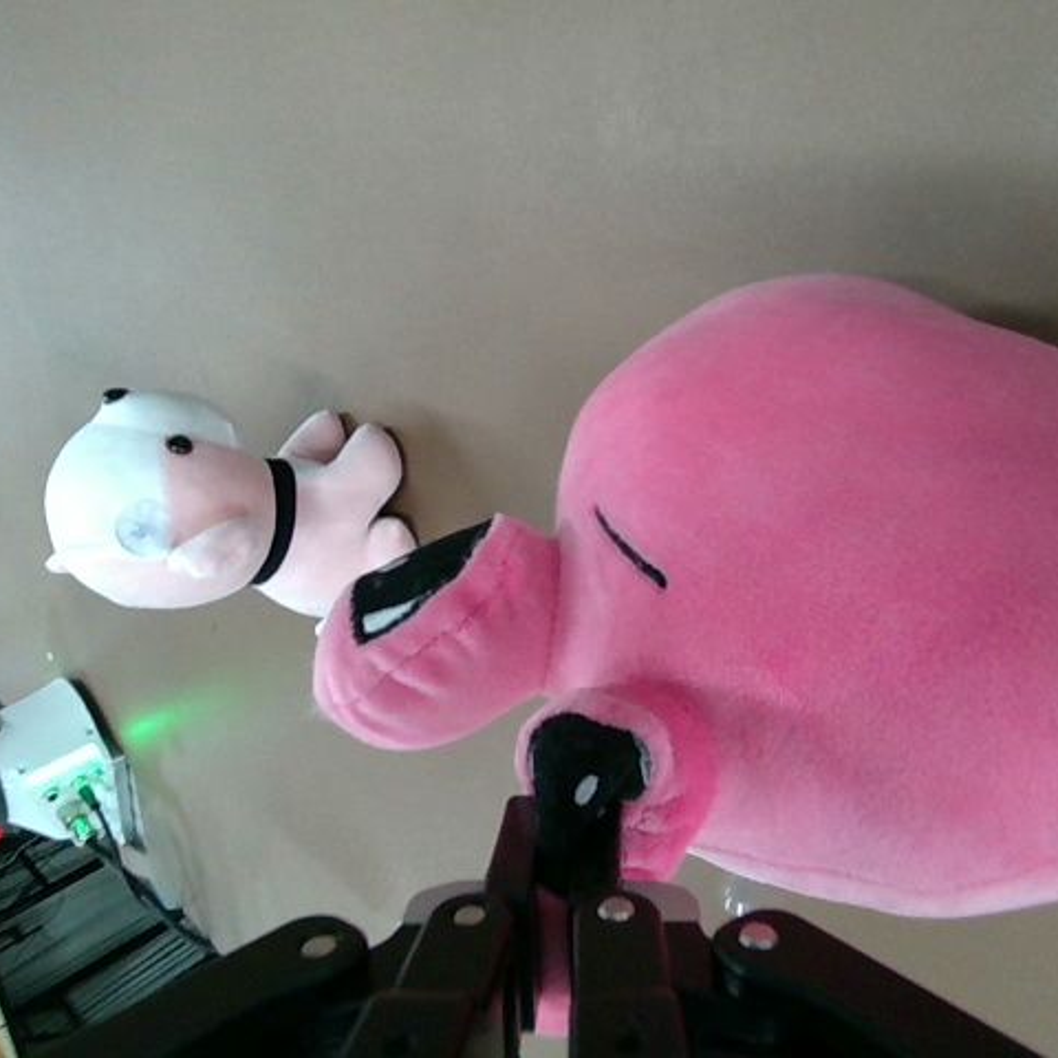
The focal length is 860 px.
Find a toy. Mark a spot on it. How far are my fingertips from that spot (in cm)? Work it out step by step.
Where the fingertips would meet: at (564, 843), depth ≈ 16.4 cm
Toy: at (944, 596), depth ≈ 18.2 cm
Ahead = object depth − fingertip depth = 18.2 − 16.4 = 1.8 cm
Right of the fingertips ≈ 8.0 cm
Down from the fingertips ≈ -4.6 cm
Total distance = √(ahead² + right² + down²) = √(1.8² + 8.0² + (-4.6)²) = 9.4 cm
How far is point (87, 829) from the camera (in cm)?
102.7
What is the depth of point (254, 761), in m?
0.784
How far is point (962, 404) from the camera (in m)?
0.201
